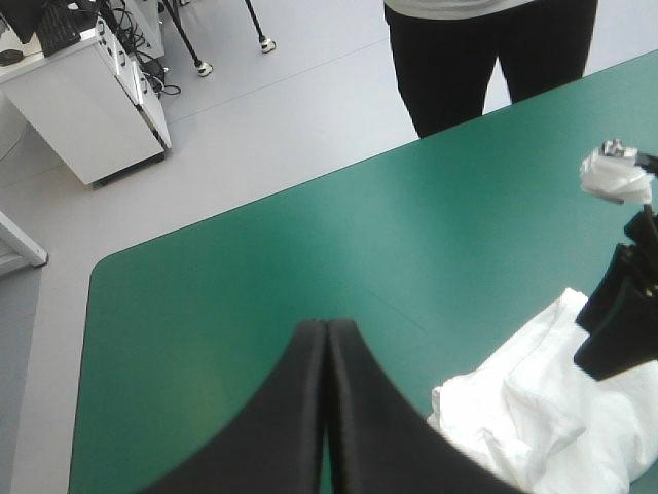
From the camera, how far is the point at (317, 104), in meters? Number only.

2.20

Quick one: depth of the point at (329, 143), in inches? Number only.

79

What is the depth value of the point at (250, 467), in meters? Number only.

0.06

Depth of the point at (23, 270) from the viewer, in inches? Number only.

82

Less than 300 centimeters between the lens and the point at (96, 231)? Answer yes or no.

Yes

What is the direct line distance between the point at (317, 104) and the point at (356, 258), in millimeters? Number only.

1630

